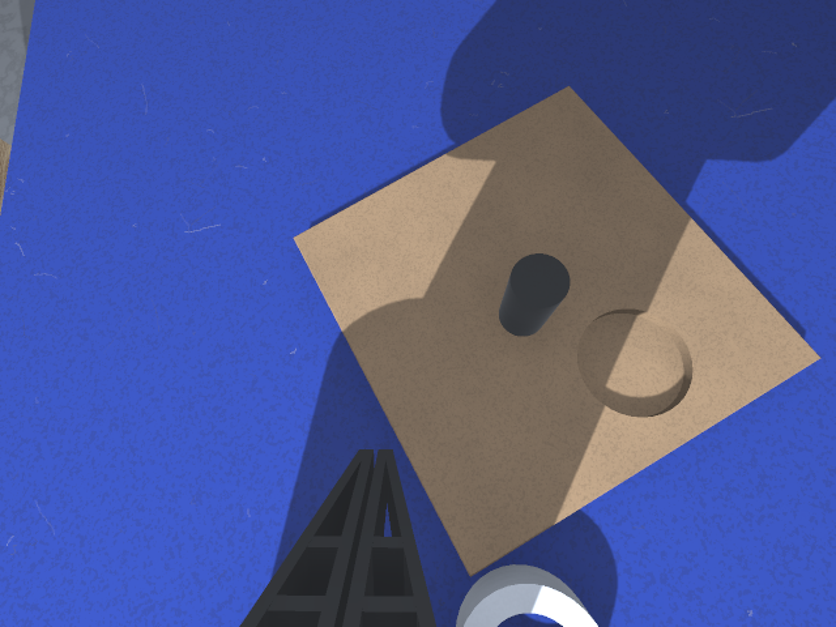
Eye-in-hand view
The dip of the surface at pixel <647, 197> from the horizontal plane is 0°.
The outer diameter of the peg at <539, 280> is 18 millimeters.
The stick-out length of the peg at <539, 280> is 38 millimeters.
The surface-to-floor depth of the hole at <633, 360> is 6 millimeters.
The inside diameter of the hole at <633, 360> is 41 millimeters.
